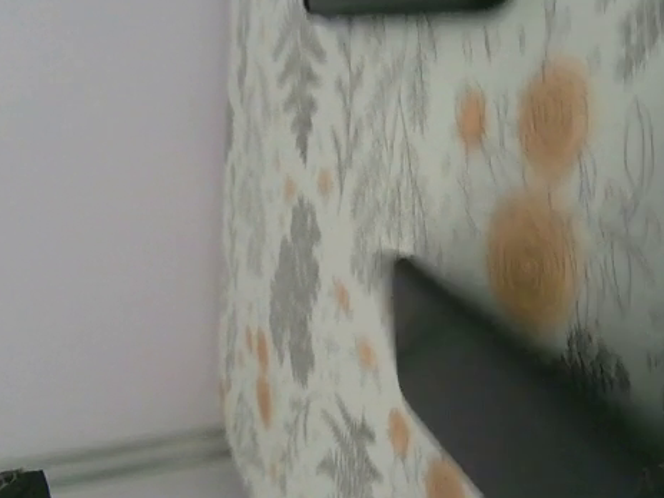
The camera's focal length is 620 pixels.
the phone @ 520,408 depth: 6.8 in.
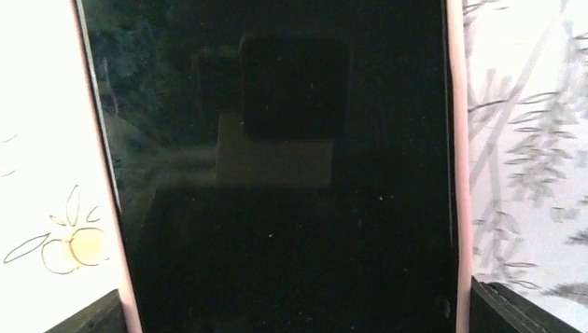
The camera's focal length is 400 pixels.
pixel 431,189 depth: 3.4 in.
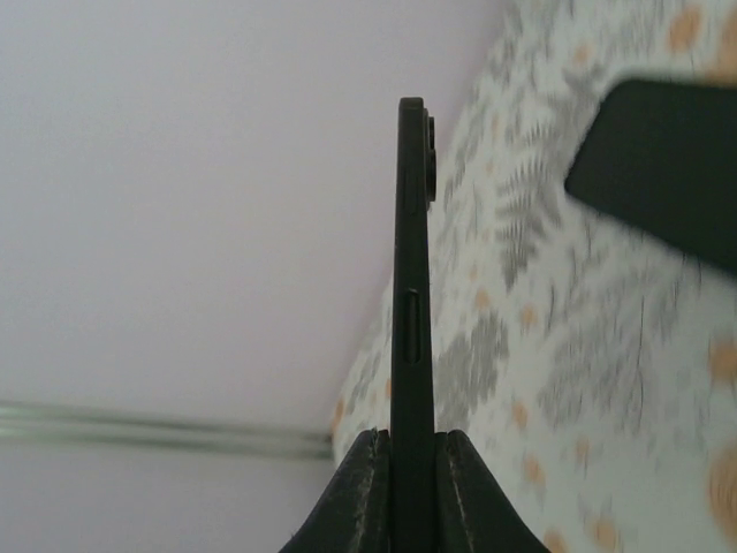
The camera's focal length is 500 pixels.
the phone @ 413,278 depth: 4.1 in.
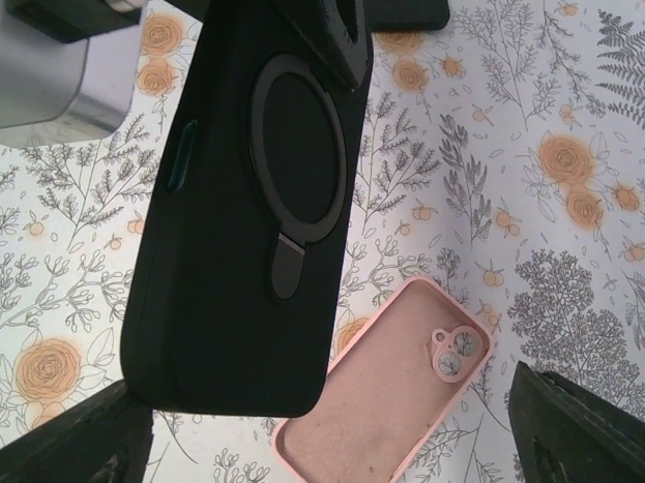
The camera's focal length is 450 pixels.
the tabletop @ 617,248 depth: 13.1 in.
